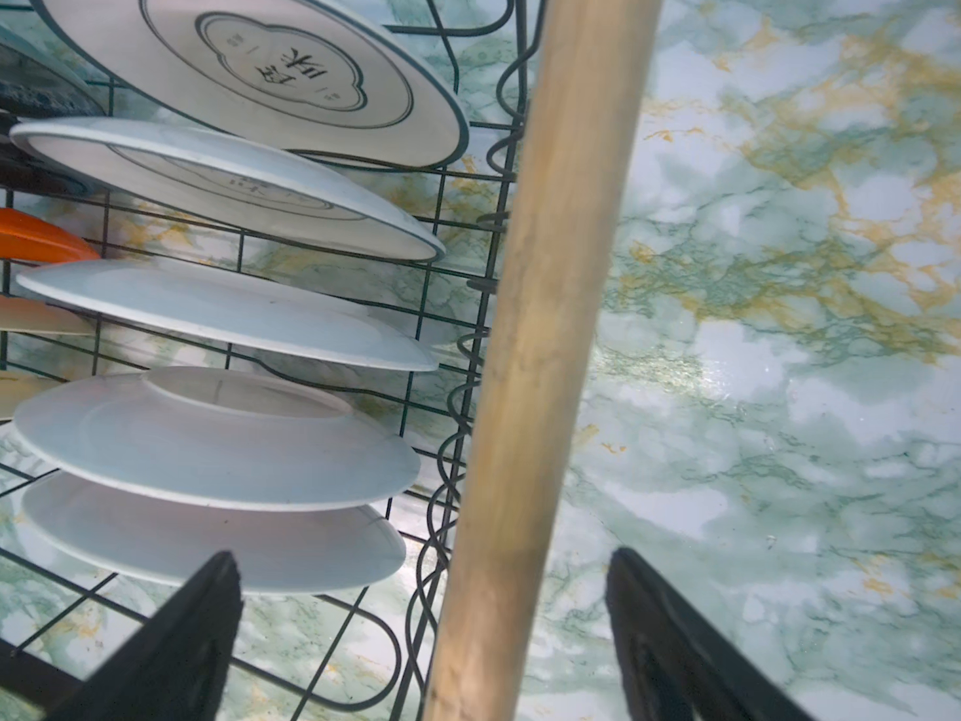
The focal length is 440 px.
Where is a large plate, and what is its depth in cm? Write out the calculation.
Location: (145, 537)
Endpoints: (27, 518), (404, 560)
Size in pixels = sqrt((404 - 27)^2 + (560 - 518)^2) = 379 px
True size: about 14.6 cm
Distance = focal length * true size / size in pixels = 440 * 14.6 / 379 = 16.9 cm
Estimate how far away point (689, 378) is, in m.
0.252
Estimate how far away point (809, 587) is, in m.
0.244
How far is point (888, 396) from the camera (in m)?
0.229
